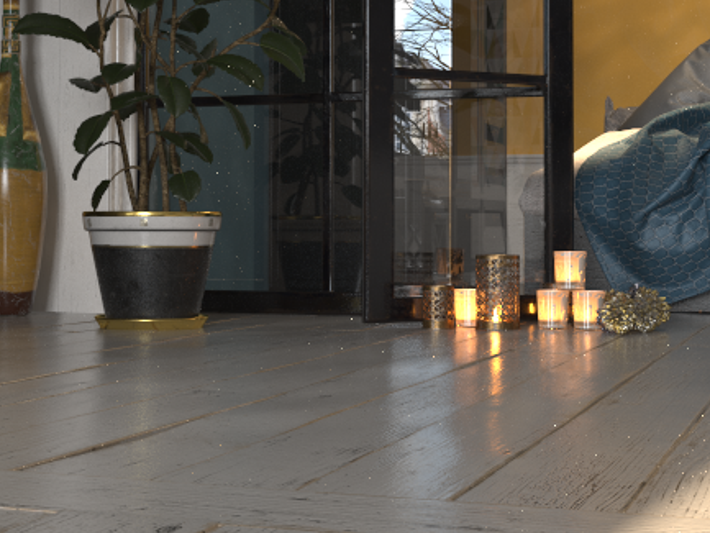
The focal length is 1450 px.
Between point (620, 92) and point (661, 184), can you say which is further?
point (620, 92)

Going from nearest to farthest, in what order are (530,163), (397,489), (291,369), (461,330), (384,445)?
(397,489) < (384,445) < (291,369) < (461,330) < (530,163)

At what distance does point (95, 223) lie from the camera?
3597 millimetres

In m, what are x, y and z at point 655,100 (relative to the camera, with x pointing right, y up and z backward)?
(1.17, 0.65, -5.66)

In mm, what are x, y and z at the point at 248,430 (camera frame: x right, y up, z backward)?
(-136, -208, -1861)

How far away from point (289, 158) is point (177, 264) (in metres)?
0.79

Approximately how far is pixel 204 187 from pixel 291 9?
1.96ft

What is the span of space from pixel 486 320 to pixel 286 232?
2.89ft

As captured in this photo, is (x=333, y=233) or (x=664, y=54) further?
(x=664, y=54)

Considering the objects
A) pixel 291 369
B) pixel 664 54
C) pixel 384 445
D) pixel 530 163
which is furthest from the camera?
pixel 664 54

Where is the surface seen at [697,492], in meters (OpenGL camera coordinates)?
(0.33, -0.22, -1.42)

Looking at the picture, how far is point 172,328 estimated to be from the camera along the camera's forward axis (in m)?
3.61

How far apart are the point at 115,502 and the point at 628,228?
3156mm

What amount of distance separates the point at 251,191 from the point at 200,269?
0.70 metres

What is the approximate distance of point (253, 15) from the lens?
4.30 meters

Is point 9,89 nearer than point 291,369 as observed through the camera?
No

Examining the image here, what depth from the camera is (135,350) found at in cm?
304

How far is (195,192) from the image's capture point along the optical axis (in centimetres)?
363

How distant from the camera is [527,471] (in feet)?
5.06

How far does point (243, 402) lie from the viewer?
7.00ft

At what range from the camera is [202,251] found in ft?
12.0

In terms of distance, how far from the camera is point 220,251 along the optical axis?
14.3 ft

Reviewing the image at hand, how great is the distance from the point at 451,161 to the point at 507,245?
281 mm
